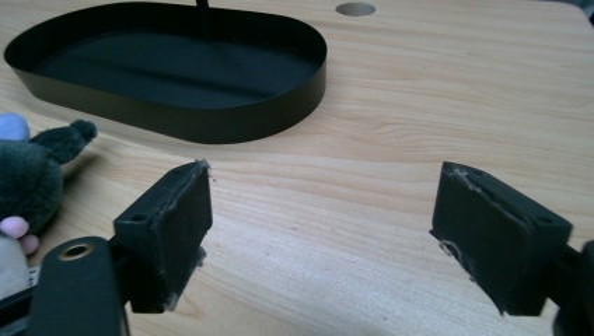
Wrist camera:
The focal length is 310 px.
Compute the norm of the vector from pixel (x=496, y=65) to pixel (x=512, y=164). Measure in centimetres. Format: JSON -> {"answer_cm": 13.3}
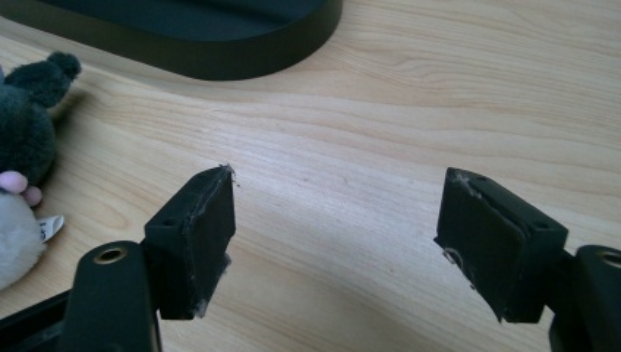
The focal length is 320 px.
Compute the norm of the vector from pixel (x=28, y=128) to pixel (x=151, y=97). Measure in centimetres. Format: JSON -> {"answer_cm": 6.3}
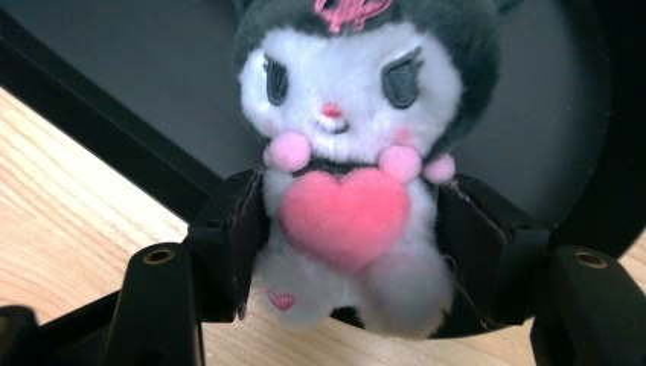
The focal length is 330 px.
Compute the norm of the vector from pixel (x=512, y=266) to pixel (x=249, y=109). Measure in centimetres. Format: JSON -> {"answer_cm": 6.9}
